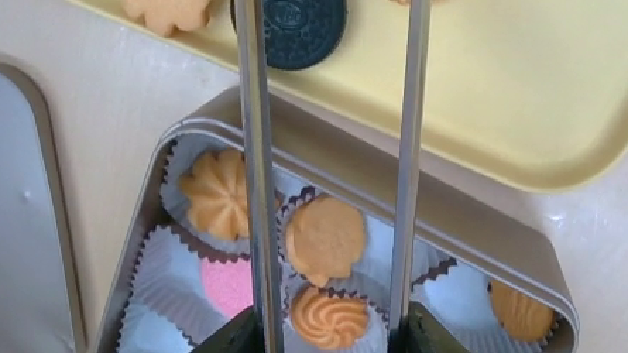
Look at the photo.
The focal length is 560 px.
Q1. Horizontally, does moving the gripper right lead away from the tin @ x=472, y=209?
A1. No

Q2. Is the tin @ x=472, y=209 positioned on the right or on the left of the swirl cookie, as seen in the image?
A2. Right

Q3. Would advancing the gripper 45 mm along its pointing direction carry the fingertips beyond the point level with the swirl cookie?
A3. No

